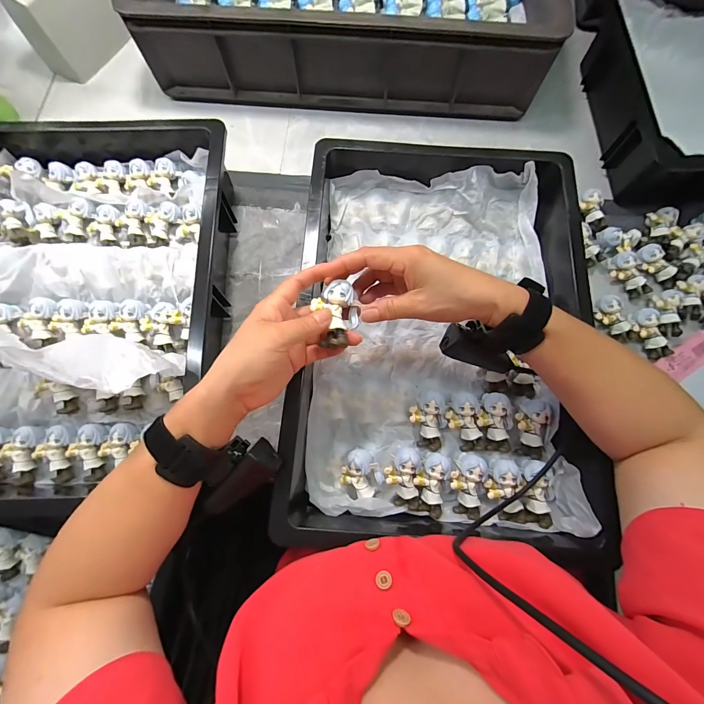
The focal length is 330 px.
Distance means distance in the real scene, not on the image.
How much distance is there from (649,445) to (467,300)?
0.18 meters

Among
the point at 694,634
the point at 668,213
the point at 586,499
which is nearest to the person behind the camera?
the point at 694,634

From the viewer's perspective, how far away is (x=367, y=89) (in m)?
0.46

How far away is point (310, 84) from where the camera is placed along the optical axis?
462 millimetres

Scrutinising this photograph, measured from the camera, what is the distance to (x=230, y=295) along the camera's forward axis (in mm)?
422

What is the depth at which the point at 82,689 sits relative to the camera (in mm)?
185

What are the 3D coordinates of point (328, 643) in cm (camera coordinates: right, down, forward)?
(-1.4, 17.9, 20.1)

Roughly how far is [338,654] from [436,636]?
59mm

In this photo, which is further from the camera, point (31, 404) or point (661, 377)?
point (31, 404)

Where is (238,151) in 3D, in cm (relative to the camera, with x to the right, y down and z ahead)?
(-16.4, -29.1, 47.4)

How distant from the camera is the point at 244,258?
0.43 meters

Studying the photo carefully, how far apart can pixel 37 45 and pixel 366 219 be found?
1.741ft

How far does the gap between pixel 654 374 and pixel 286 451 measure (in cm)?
30.2

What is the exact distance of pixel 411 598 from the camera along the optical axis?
8.41 inches

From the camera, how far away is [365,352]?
15.11 inches

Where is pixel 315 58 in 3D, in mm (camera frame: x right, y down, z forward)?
(-47, -385, 430)

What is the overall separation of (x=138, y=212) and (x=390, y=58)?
37.4 cm

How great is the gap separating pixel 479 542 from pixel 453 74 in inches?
21.64

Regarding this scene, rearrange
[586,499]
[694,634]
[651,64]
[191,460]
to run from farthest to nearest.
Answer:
[651,64]
[586,499]
[191,460]
[694,634]

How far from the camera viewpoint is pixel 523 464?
1.120 feet

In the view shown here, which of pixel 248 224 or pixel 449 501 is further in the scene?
pixel 248 224

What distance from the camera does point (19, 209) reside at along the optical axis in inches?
15.05
